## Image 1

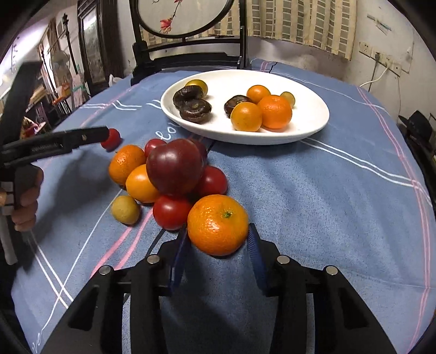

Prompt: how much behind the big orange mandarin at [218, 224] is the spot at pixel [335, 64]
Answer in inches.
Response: 20.6 in

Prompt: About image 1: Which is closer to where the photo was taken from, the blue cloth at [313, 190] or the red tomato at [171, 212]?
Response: the red tomato

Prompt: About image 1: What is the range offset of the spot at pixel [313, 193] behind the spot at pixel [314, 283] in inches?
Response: 3.3 in

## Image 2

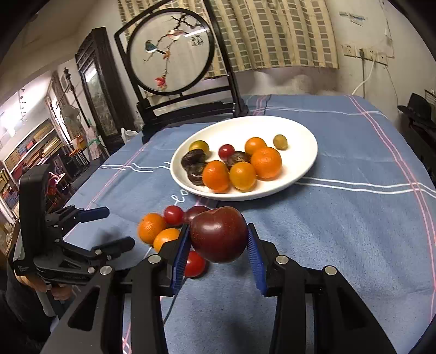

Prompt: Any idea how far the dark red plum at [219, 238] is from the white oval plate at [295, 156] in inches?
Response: 8.5 in

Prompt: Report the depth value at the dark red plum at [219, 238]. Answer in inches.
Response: 3.9 in

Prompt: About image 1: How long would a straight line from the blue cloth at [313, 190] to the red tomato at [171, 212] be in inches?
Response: 5.1 in

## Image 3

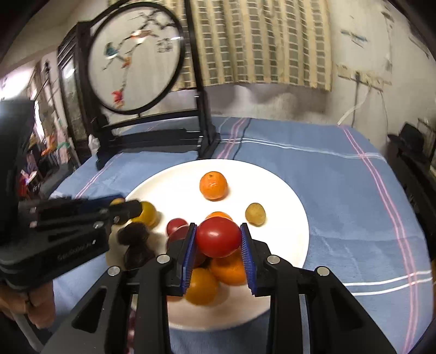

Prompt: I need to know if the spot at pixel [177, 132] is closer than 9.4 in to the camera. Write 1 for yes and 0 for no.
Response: 0

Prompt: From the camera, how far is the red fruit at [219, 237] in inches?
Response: 4.1 in

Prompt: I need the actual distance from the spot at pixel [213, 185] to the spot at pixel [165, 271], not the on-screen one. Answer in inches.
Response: 6.9 in

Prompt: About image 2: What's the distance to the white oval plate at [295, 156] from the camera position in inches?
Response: 10.1 in

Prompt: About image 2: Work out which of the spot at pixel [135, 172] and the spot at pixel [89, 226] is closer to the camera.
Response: the spot at pixel [89, 226]

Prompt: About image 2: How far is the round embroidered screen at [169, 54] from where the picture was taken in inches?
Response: 14.5 in

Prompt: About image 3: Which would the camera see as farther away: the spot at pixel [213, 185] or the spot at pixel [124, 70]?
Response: the spot at pixel [124, 70]

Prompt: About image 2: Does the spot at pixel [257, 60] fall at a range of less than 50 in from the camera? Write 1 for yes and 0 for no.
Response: 1

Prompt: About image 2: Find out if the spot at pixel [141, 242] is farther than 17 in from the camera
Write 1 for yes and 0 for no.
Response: 0

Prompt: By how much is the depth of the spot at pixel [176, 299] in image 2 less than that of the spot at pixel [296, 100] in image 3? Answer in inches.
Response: 25.9 in

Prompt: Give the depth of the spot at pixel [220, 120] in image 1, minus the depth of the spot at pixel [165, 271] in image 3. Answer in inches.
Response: 5.8 in

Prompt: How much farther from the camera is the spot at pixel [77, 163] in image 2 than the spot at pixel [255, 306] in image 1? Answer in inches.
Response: 93.3 in

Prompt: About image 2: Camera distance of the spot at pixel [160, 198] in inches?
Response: 10.9 in

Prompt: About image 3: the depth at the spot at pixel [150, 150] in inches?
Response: 16.8 in

